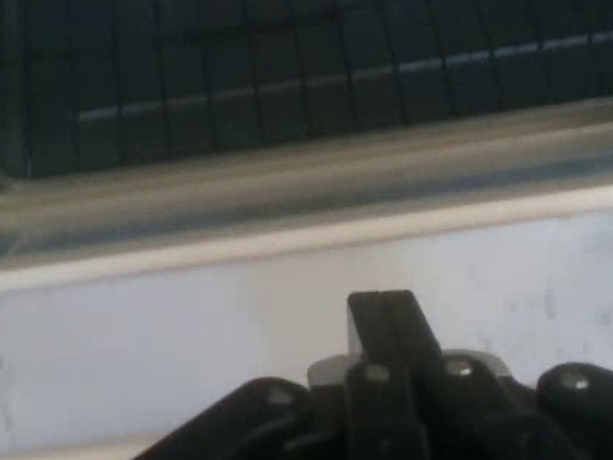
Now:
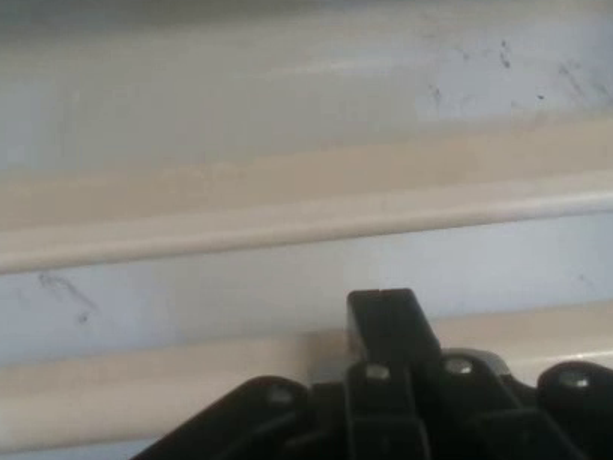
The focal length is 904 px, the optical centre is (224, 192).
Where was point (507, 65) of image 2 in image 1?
[552, 318]
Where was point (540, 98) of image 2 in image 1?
[585, 352]
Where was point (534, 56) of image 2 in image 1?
[577, 309]
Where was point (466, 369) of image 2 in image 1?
on the gripper
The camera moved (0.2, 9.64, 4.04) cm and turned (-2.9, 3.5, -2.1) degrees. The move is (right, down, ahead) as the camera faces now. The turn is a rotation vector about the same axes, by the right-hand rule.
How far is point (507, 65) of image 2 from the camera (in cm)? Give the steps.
Match in image 1: (552, 318)
Lens distortion: small
Corrected for the turn = (552, 318) rotated by (2.9, -3.5, 2.1) degrees = (485, 280)
Parallax in y = 280 − 65 = 215 px
Pixels from centre = 280 − 192 = 88 px
Depth = (focal length × move down − pixels from centre × move ahead) / parallax = (904 × 9.64 − 88 × 4.04) / 215 = (8714.56 − 355.52) / 215 = 8359.04 / 215 = 38.9 cm
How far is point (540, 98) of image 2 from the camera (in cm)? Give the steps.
Match in image 1: (585, 352)
Lens distortion: small
Corrected for the turn = (585, 352) rotated by (2.9, -3.5, 2.1) degrees = (515, 314)
Parallax in y = 314 − 98 = 216 px
Pixels from centre = 314 − 192 = 122 px
Depth = (focal length × move down − pixels from centre × move ahead) / parallax = (904 × 9.64 − 122 × 4.04) / 216 = (8714.56 − 492.88) / 216 = 8221.68 / 216 = 38.1 cm
